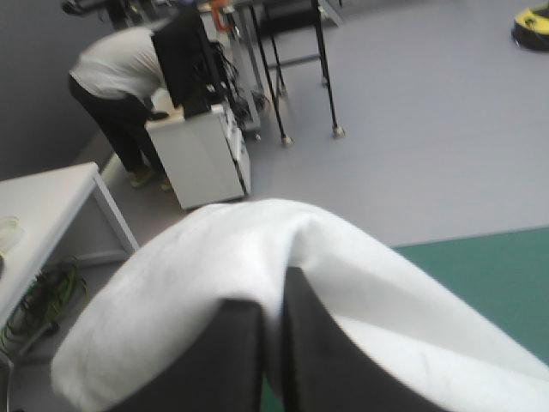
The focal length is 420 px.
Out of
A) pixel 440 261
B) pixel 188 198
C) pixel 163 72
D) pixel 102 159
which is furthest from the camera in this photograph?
pixel 102 159

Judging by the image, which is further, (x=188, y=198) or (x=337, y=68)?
(x=337, y=68)

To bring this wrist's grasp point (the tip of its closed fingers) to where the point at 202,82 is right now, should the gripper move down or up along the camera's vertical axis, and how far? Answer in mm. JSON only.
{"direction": "up", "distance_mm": 601}

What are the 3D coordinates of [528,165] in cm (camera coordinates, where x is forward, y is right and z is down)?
(222.6, 134.1, -10.3)

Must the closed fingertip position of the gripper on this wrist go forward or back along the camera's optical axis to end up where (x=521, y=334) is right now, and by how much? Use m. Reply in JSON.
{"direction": "forward", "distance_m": 0.513}

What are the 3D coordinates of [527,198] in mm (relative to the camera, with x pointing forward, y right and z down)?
(2035, 1221, 65)

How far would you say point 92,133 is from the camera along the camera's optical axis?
3.695 meters

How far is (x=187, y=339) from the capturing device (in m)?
0.110

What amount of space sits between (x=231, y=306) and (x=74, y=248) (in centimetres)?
254.1

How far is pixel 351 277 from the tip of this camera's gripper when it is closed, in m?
0.022

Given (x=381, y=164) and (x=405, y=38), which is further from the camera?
(x=405, y=38)

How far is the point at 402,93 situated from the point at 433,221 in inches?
60.37

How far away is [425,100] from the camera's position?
309.9cm

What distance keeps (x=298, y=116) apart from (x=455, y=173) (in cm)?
147.5

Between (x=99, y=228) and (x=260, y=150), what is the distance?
1.310 m

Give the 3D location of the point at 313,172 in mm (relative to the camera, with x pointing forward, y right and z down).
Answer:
(2723, 276, -83)

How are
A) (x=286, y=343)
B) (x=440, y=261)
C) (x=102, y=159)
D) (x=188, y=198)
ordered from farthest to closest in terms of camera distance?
(x=102, y=159) → (x=188, y=198) → (x=440, y=261) → (x=286, y=343)

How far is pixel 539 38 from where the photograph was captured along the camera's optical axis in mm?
3230

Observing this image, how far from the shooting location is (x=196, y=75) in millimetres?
2317

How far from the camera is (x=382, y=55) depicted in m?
4.017

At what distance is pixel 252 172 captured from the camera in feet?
9.562

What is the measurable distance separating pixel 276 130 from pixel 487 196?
1.689 metres

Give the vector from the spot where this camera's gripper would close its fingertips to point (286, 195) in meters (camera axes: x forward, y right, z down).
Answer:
(2.456, 0.098, 0.031)

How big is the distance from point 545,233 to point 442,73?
293.3 centimetres

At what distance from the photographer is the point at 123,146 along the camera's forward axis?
280.6cm

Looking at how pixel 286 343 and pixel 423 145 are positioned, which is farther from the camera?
pixel 423 145

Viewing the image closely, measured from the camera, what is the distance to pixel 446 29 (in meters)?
4.131
